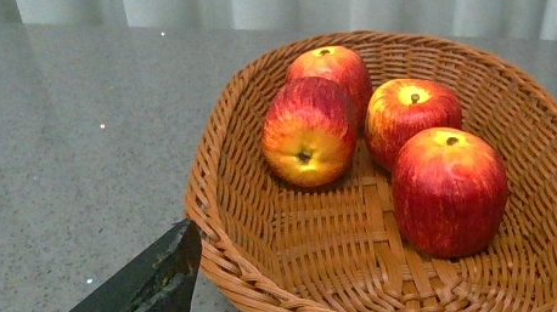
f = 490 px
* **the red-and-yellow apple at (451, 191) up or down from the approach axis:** Down.
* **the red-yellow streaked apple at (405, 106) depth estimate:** 33.2 centimeters.
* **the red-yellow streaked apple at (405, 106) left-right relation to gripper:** Right.
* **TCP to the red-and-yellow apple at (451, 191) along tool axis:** 12.8 centimeters.
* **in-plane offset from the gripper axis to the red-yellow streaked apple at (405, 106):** 2.8 centimeters to the right; 8.5 centimeters down.
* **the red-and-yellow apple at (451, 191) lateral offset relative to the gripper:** 4.4 centimeters to the right.
